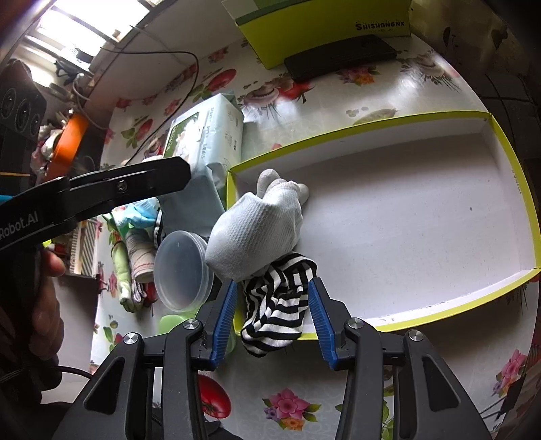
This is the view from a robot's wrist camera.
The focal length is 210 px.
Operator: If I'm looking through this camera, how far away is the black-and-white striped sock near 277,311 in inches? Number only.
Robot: 5.4
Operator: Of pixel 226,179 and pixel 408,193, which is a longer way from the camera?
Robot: pixel 226,179
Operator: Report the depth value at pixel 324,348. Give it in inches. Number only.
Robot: 3.0
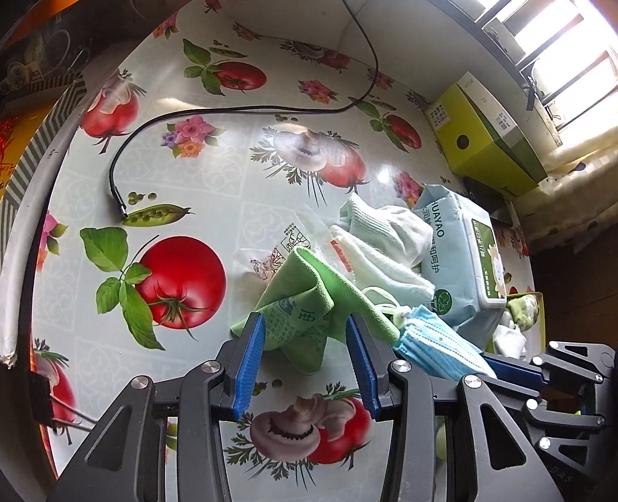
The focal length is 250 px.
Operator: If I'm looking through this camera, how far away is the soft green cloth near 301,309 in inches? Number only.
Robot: 5.0
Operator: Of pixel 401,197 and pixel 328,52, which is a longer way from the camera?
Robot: pixel 328,52
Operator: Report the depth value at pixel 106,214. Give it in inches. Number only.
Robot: 5.7
